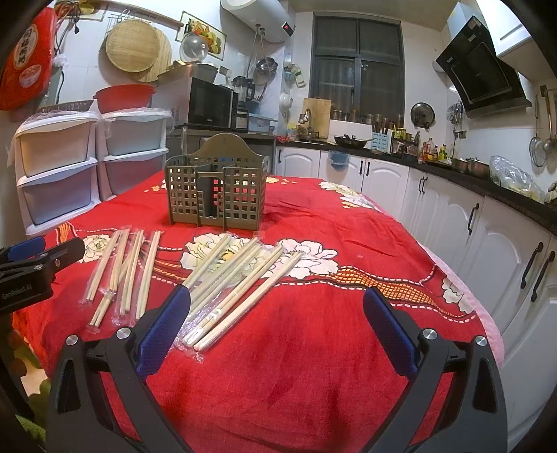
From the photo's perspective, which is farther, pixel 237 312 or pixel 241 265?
pixel 241 265

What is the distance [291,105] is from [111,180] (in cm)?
214.7

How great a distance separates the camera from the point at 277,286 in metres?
0.23

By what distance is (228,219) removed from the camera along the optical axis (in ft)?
1.17

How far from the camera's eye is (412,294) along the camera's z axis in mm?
206

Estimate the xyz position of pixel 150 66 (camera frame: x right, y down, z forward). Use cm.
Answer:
(-72.2, -93.2, 79.8)

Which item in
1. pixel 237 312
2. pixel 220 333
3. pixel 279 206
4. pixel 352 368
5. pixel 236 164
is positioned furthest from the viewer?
pixel 279 206

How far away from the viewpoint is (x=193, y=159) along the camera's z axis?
1.263ft

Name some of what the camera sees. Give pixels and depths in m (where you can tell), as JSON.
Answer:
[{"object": "cluttered counter", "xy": [483, 184]}, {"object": "table", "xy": [348, 348], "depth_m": 0.151}, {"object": "olive-grey perforated utensil holder", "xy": [218, 191], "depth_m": 0.345}]

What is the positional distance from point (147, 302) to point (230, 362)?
105 mm

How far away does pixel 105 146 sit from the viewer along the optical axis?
1.858 ft

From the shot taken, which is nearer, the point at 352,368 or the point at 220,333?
the point at 352,368

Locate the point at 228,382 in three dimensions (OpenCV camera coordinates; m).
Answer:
(-0.033, 0.106, 0.118)

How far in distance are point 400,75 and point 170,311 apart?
284.2 centimetres

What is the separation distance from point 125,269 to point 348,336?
0.852 feet

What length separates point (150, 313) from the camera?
2.96 inches

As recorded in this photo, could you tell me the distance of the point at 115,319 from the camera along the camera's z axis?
14.4 cm

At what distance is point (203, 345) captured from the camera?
14.3cm
